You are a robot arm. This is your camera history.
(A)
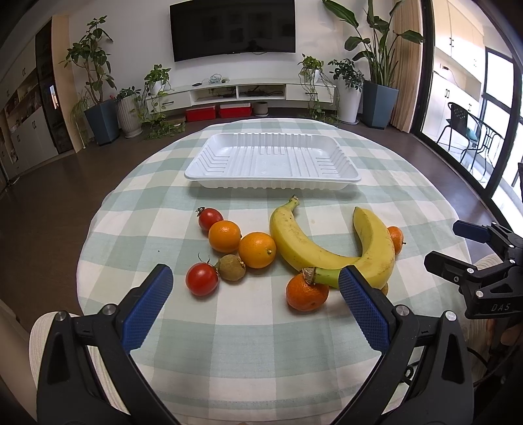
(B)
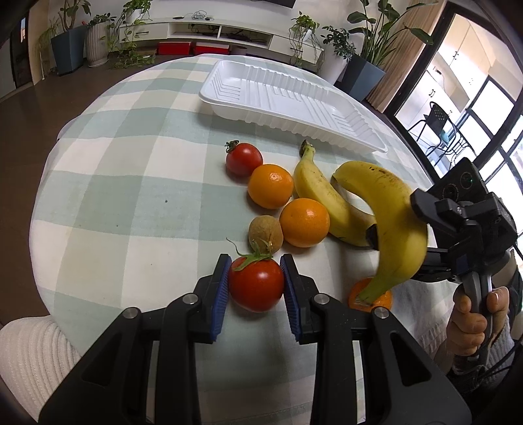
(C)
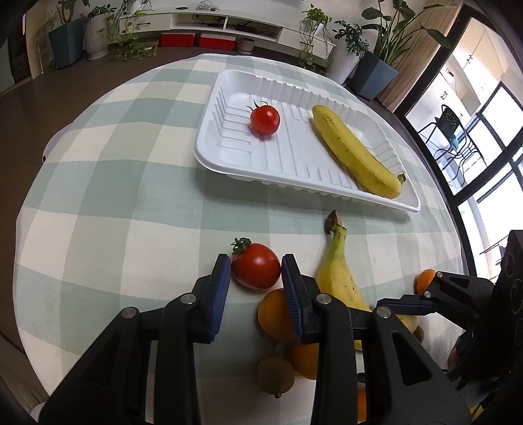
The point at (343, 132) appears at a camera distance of 0.23m.
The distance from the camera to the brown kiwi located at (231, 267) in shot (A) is 0.20m.
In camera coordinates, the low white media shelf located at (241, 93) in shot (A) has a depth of 2.12m.
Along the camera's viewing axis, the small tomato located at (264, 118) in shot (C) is 0.21m out.
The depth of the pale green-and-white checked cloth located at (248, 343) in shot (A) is 0.16m.
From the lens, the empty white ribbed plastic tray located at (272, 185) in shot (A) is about 0.32m away.
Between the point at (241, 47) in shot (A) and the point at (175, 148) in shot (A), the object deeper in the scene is the point at (241, 47) in shot (A).
